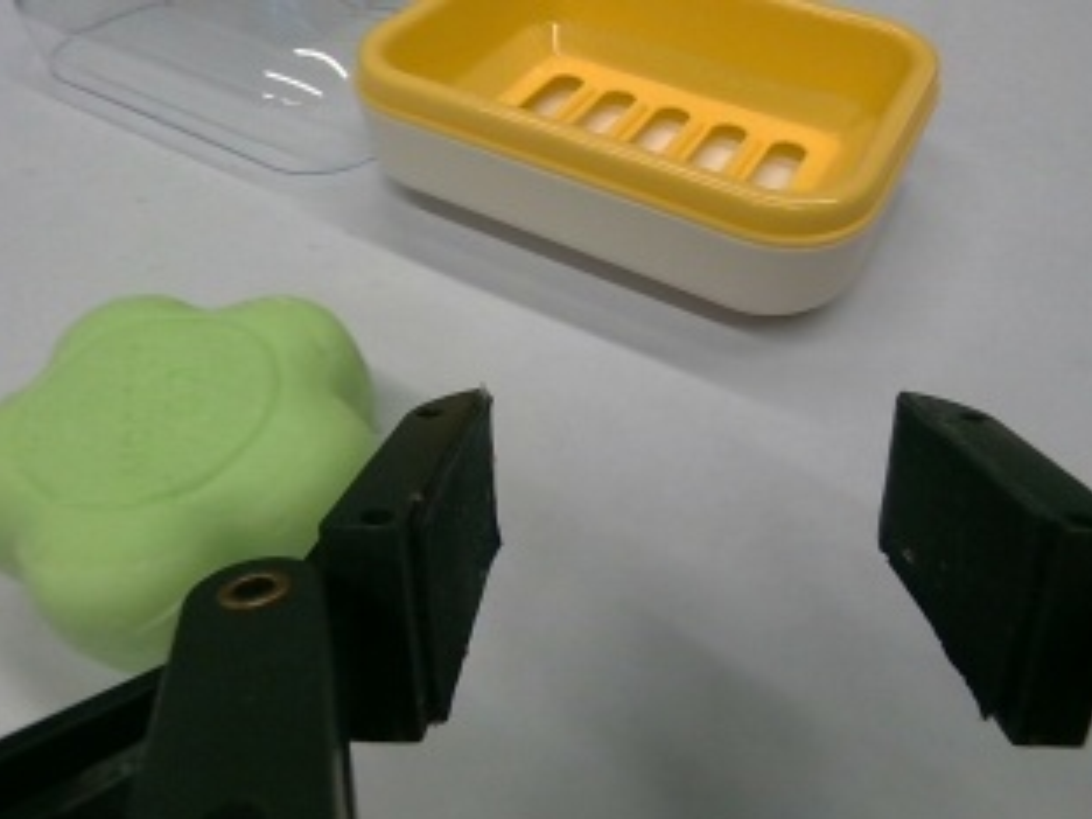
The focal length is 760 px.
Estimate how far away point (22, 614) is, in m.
0.131
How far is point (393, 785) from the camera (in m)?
0.116
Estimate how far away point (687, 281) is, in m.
0.170
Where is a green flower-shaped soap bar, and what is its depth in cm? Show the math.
Pixel: (159, 467)
Edge pixels: (30, 588), (327, 311)
Apparent span = √((327 - 30)² + (588 - 311)²) = 406 px
Physical span ≈ 5.9 cm
Depth = focal length × physical span / apparent span = 760 × 5.9 / 406 = 11.0 cm
